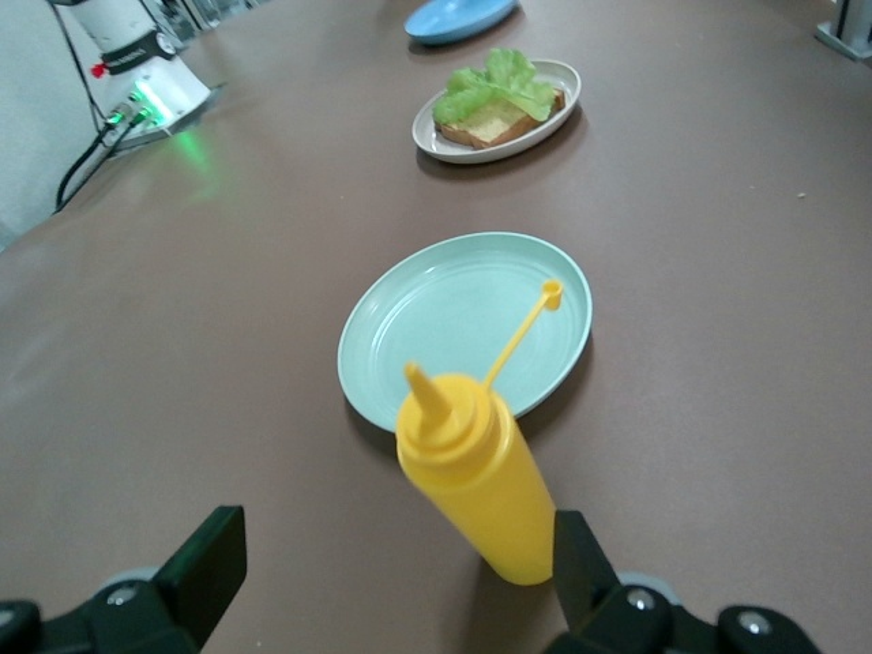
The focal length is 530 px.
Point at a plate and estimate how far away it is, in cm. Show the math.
Position in the image: (446, 309)
Edges: (340, 344), (591, 312)
Apparent size = sqrt((591 - 340)^2 + (344 - 312)^2) = 253 px
Physical size ≈ 19.6 cm
Distance = focal length * physical size / apparent size = 530 * 19.6 / 253 = 41.1 cm
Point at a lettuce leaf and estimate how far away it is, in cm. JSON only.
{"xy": [507, 75], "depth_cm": 60.5}
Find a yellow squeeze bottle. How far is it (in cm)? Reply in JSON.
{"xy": [465, 455], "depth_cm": 18.3}
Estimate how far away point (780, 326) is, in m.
0.337
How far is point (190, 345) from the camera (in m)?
0.534
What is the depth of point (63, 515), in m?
0.434
